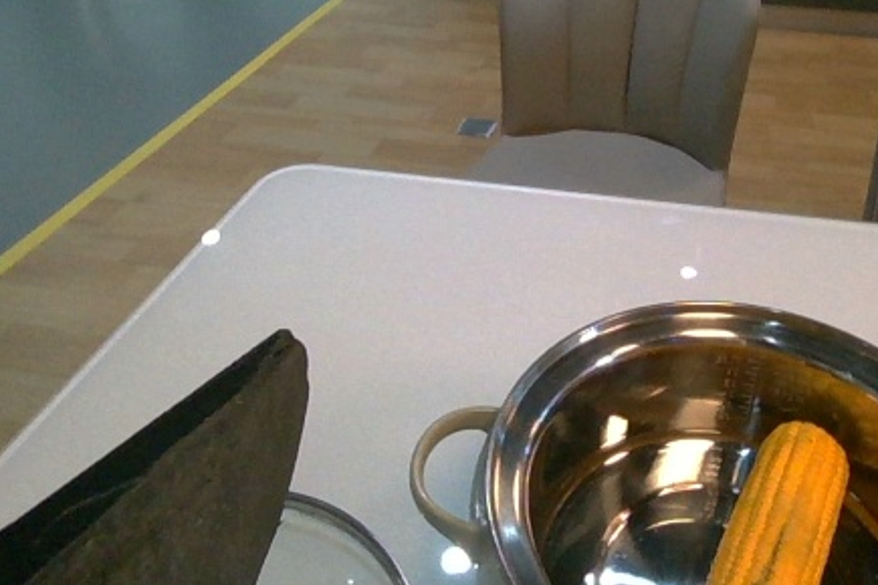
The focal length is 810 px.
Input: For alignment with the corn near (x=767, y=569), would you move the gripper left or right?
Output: Right, no doubt.
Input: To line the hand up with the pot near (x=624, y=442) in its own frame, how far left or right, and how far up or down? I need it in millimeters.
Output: Shift 27 mm right and 266 mm down.
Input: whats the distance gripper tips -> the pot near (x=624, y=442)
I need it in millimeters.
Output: Close to 357 mm.
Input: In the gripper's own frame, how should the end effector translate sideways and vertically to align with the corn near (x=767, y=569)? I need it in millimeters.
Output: You'd move 75 mm right and 224 mm down.
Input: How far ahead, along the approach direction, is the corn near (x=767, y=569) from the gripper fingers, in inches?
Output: The corn near (x=767, y=569) is 5.0 in ahead.
